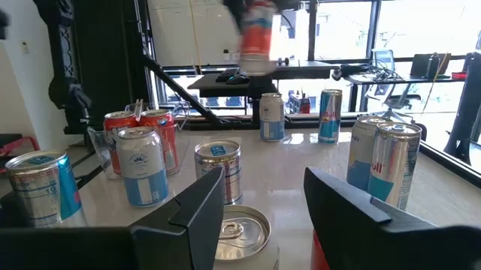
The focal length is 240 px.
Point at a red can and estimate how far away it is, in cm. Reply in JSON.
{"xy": [158, 118], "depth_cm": 44.9}
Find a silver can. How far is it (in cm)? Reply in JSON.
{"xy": [139, 147], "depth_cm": 35.8}
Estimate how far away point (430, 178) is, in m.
0.455
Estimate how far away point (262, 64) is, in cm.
42.7
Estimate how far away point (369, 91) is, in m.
3.536
